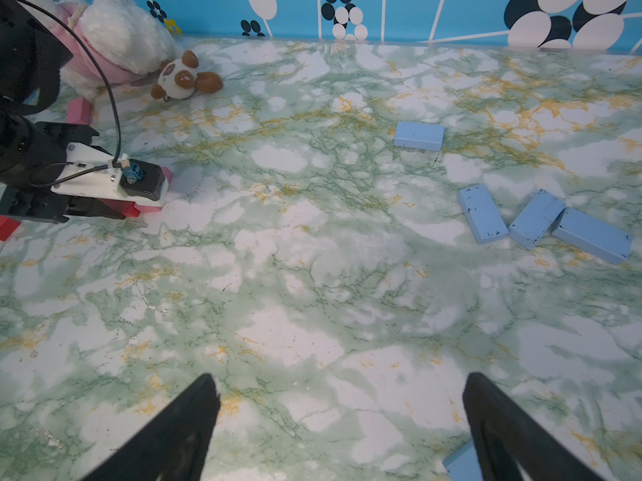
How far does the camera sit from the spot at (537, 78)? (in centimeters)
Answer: 36.4
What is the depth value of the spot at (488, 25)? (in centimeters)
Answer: 41.1
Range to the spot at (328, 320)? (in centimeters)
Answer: 27.8
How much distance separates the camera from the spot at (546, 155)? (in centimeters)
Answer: 31.5
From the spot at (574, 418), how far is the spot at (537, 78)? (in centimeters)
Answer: 39.6
